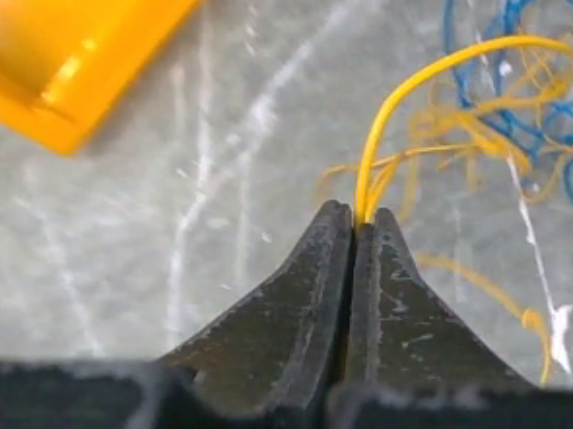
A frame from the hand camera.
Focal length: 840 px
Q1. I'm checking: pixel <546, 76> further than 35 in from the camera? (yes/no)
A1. no

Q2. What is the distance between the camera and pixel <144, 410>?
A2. 1.4 in

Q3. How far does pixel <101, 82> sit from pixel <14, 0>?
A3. 2.9 in

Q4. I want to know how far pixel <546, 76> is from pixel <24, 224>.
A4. 10.2 in

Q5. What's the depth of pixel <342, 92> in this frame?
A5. 16.0 in

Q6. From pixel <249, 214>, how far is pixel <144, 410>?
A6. 14.6 in

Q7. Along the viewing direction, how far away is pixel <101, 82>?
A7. 14.7 in

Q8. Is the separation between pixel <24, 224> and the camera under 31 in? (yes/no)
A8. yes

